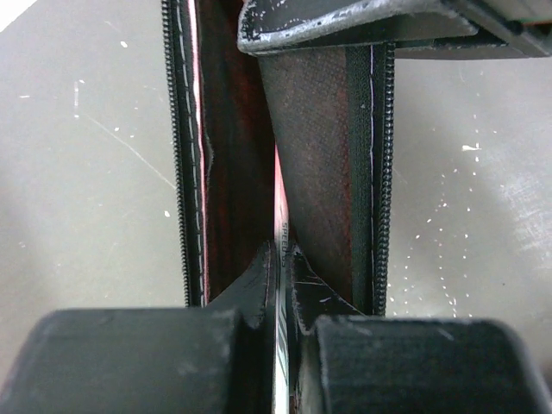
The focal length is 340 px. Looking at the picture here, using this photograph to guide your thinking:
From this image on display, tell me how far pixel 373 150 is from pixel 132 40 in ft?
1.12

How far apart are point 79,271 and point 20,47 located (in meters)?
0.27

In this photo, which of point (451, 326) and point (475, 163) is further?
point (475, 163)

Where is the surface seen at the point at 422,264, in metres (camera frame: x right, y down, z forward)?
(0.115, 0.046, 0.272)

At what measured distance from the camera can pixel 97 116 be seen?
35.5 centimetres

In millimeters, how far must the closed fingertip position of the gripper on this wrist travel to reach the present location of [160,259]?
217

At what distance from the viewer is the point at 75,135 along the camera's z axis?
1.182 feet

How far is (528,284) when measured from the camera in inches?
9.97

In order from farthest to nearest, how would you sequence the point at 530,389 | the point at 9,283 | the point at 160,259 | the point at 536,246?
the point at 9,283 > the point at 160,259 > the point at 536,246 > the point at 530,389

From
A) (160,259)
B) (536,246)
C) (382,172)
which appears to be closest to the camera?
(382,172)

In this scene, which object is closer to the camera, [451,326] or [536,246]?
[451,326]

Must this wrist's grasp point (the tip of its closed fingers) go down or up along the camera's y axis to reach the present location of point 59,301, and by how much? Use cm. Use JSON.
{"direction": "down", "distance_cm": 8.1}

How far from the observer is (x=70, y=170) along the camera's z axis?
36.0 cm

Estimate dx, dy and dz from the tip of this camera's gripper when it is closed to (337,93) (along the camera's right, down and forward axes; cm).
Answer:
(1.7, -5.6, -4.1)

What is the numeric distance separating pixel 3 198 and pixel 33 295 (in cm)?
11.6

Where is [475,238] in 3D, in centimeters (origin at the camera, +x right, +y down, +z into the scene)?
(15.4, 2.4, 26.3)

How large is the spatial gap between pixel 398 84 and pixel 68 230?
1.176ft

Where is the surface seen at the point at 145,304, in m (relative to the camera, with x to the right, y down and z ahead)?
(-0.133, 0.095, 0.330)

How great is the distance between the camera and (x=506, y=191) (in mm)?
260

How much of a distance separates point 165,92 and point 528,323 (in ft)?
1.23

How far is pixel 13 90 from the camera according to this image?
0.38 meters

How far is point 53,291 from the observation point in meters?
0.36

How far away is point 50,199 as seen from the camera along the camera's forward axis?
0.36m

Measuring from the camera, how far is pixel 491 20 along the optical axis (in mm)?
67

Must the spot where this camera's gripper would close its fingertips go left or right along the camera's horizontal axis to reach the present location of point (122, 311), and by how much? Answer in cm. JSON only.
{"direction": "left", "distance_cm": 1.7}

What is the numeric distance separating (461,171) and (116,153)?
32.6 cm

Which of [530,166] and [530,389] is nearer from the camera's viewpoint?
[530,389]
